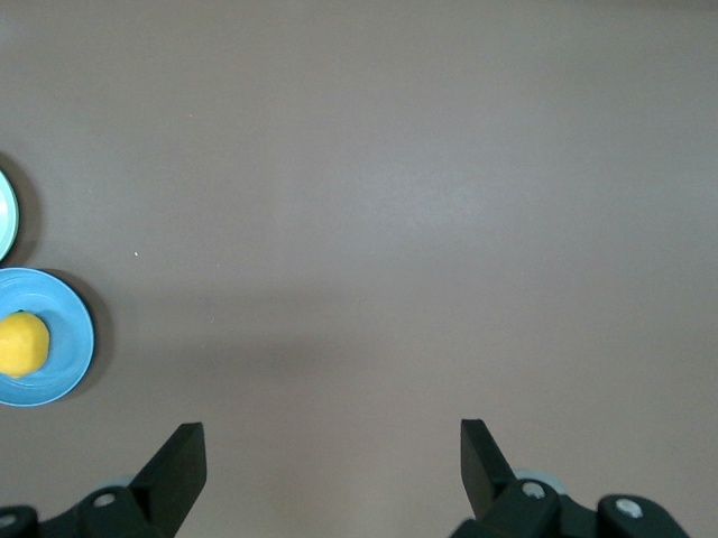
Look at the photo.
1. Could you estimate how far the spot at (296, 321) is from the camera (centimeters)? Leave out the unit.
63.4
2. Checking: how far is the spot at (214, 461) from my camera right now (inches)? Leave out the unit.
25.6
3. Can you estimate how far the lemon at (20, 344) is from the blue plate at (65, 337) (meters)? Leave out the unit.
0.055
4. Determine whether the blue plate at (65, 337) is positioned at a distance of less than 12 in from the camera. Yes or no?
no
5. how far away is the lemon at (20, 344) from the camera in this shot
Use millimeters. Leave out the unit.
571
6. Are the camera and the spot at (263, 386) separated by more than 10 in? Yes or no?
yes
